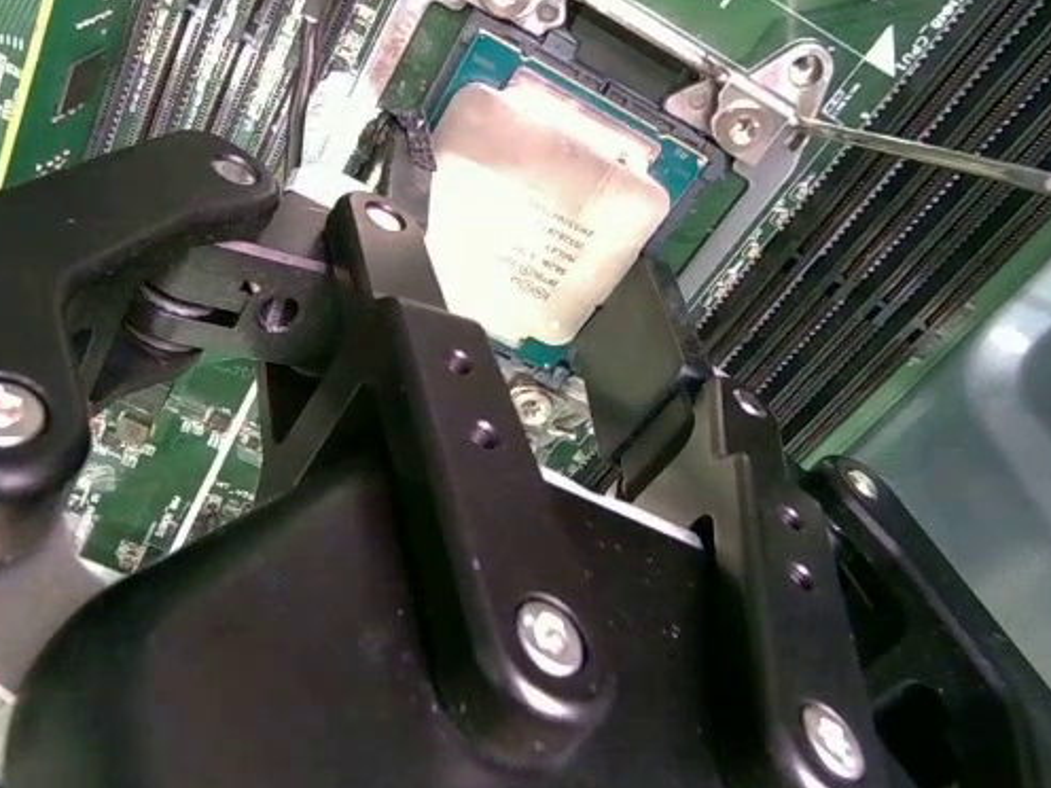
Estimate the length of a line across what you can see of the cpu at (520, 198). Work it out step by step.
Real span ≈ 4.2 cm
Edge pixels: (434, 155), (639, 257)
Span in pixels = √((639 - 434)² + (257 - 155)²) = 229 px
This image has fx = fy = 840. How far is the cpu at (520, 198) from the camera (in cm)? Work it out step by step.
Depth = focal length × real span / span in pixels = 840 × 4.2 / 229 = 15.4 cm
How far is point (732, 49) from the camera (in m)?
0.14
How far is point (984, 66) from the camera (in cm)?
14.0
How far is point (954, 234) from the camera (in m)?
0.15
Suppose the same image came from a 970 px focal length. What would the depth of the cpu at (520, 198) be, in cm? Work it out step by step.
Depth = focal length × real span / span in pixels = 970 × 4.2 / 229 = 17.8 cm
